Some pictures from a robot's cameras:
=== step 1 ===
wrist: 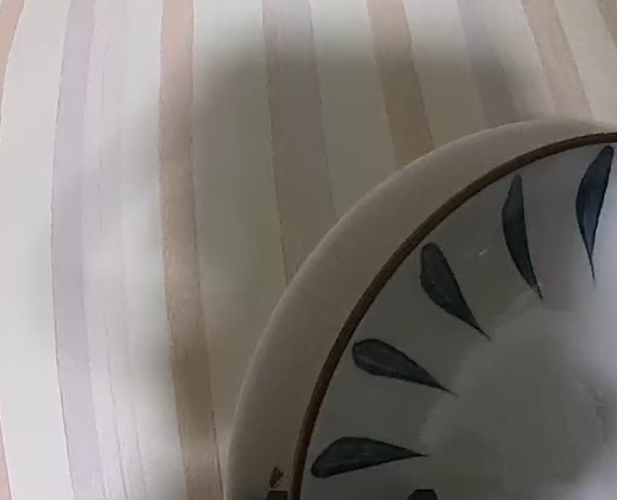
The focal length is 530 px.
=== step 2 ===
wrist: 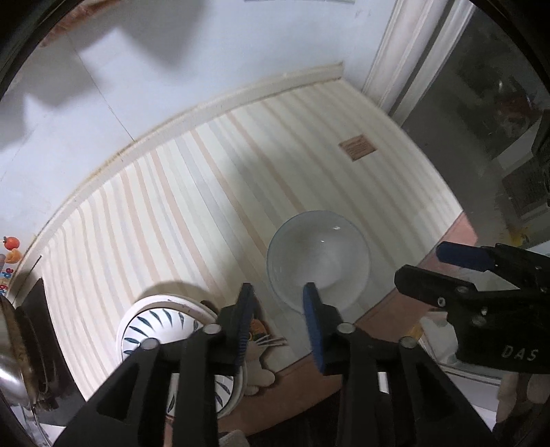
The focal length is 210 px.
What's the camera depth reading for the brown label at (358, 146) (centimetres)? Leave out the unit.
36.4
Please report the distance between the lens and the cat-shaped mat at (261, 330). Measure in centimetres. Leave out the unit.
27.1
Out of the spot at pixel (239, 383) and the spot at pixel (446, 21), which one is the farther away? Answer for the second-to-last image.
spot at pixel (446, 21)
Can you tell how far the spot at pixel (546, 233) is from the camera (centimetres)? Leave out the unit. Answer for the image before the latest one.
12.1
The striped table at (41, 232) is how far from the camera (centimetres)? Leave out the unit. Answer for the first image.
16.4
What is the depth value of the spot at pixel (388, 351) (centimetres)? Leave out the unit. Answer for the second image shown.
6.2
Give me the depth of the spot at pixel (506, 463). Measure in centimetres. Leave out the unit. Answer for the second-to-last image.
12.2
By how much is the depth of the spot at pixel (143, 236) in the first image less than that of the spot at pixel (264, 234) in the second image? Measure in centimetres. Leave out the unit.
14.9
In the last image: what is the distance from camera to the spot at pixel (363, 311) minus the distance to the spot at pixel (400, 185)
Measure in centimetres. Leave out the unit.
-6.4
